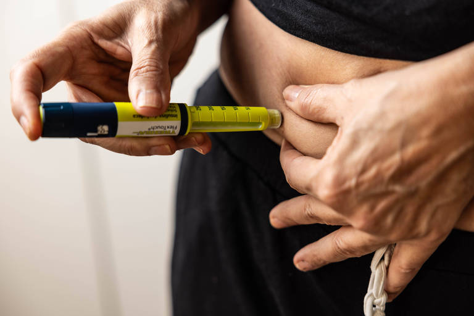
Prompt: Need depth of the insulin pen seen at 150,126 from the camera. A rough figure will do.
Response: around 33 cm

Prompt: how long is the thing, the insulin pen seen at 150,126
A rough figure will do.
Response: around 14 cm

